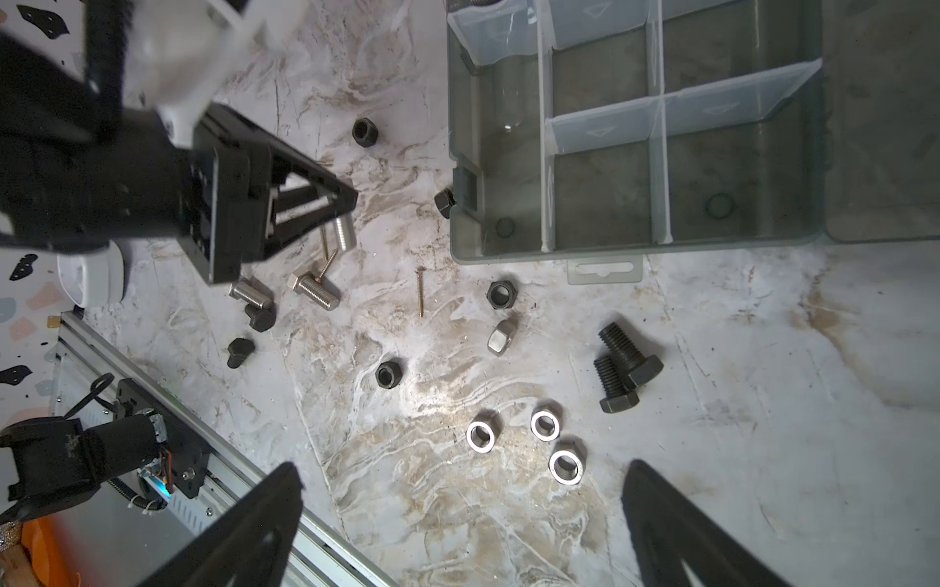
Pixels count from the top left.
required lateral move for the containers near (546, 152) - Right.
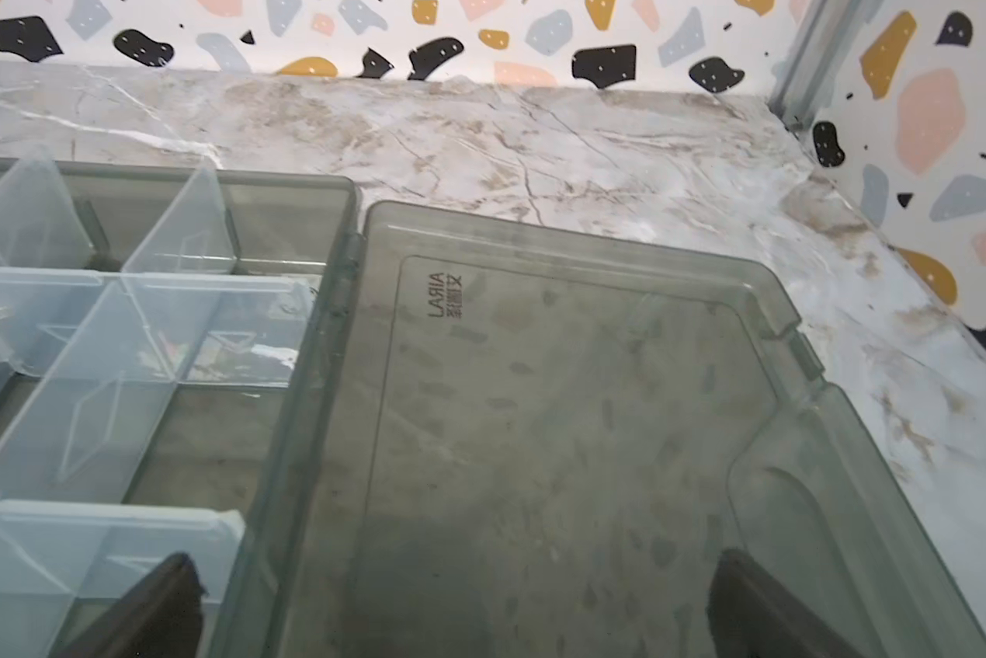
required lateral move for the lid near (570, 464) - Right.
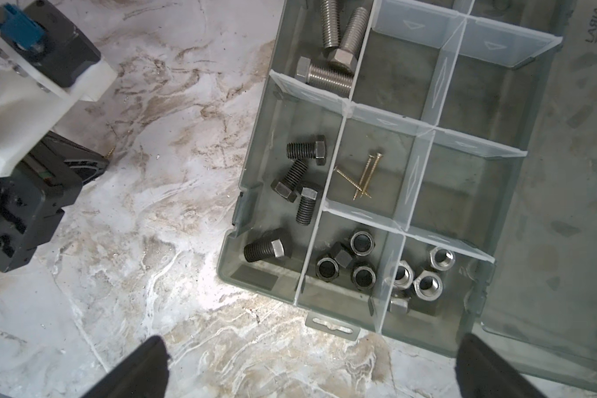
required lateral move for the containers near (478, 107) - Right.
